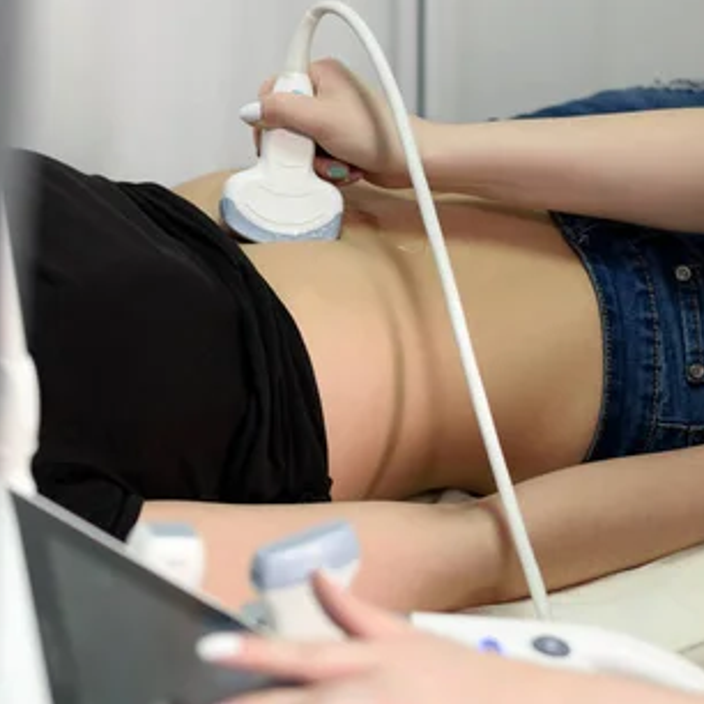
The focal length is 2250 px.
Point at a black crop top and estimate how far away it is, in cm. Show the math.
Position in the image: (157, 355)
Edges: (24, 152), (254, 502)
Apparent span = √((254 - 24)² + (502 - 152)²) = 419 px
Real span ≈ 25.3 cm
Depth = focal length · real span / apparent span = 2250 · 25.3 / 419 = 135.9 cm
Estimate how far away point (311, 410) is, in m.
1.41
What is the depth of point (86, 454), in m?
1.32
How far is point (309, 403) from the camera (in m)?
1.40
